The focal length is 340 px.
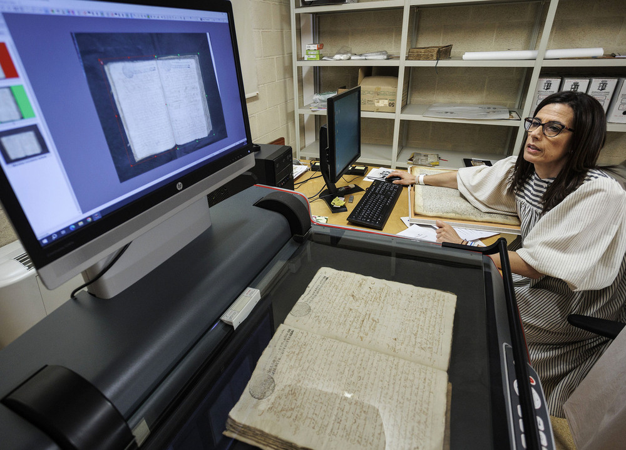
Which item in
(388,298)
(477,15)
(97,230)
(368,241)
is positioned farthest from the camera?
(477,15)

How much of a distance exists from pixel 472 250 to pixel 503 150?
2258 millimetres

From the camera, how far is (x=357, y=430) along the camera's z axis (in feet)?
1.41

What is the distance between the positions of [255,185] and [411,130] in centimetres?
224

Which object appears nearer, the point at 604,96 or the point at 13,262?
the point at 13,262

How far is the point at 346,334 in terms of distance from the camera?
57cm

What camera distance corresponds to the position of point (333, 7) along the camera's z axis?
2.21 meters

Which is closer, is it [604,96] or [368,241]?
[368,241]

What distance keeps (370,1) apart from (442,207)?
5.50ft

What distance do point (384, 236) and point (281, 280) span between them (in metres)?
0.28

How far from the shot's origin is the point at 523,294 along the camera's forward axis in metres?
1.18

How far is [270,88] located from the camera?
255cm

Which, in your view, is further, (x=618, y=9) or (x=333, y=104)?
(x=618, y=9)

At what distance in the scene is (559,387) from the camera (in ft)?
3.66

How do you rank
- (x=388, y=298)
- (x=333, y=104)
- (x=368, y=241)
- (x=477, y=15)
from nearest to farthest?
1. (x=388, y=298)
2. (x=368, y=241)
3. (x=333, y=104)
4. (x=477, y=15)

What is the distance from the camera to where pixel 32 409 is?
34 centimetres

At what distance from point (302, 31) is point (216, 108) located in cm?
247

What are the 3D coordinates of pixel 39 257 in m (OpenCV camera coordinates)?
(-0.30, 0.03, 0.37)

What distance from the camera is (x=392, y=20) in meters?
2.48

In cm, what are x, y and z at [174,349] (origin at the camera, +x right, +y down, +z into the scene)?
(-20, 18, 48)

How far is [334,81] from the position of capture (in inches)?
114

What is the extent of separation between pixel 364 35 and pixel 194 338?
272 cm

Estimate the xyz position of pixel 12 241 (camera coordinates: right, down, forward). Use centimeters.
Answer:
(-105, 6, 119)
